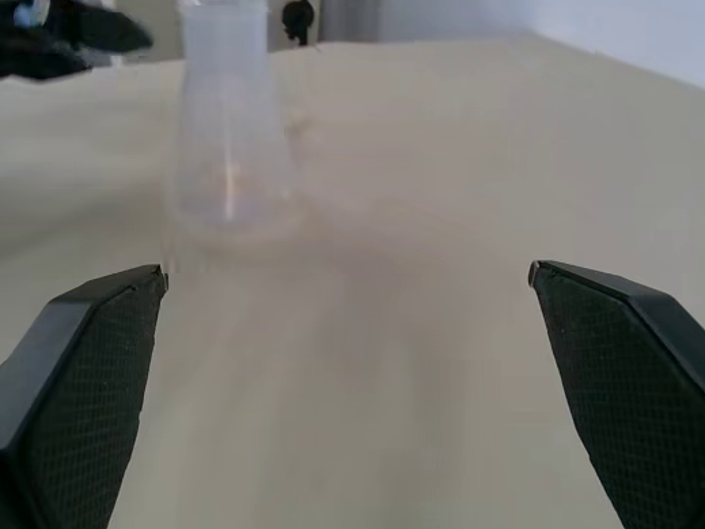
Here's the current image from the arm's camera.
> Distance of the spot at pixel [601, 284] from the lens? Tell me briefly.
The depth of the spot at pixel [601, 284] is 0.081 m.
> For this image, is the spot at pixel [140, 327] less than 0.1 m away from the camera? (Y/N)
Y
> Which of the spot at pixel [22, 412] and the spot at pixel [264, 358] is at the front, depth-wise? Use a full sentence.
Between the spot at pixel [22, 412] and the spot at pixel [264, 358], the one more in the foreground is the spot at pixel [22, 412].
